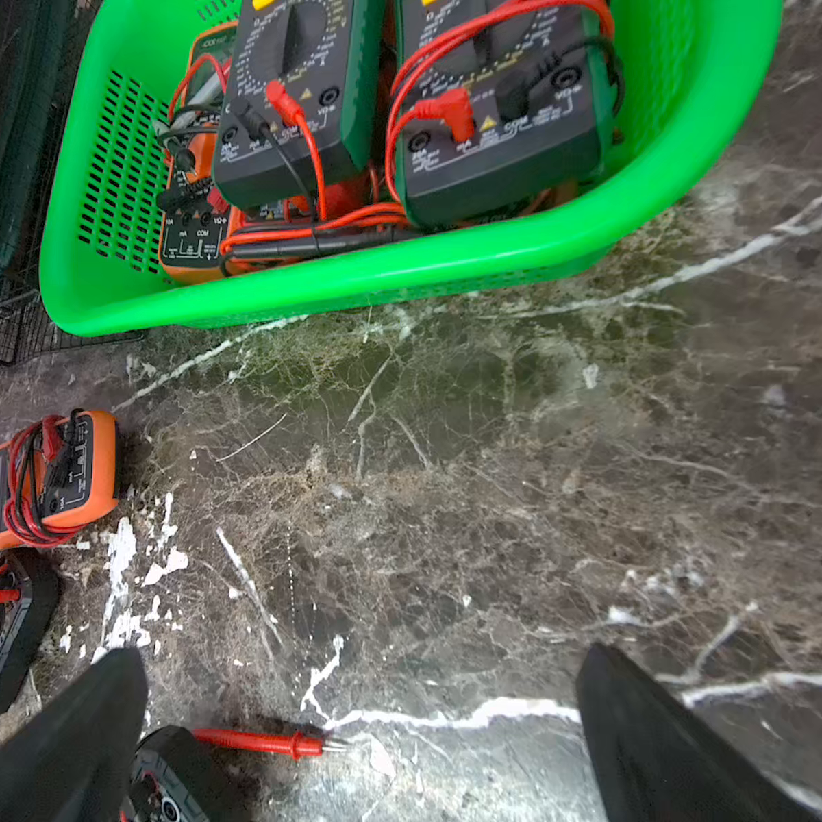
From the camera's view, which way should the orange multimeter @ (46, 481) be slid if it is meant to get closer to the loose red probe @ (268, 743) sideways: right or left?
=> Right
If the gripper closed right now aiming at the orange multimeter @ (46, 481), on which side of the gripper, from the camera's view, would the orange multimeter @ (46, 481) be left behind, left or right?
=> Left
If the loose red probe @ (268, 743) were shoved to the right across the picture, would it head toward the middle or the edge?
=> The middle
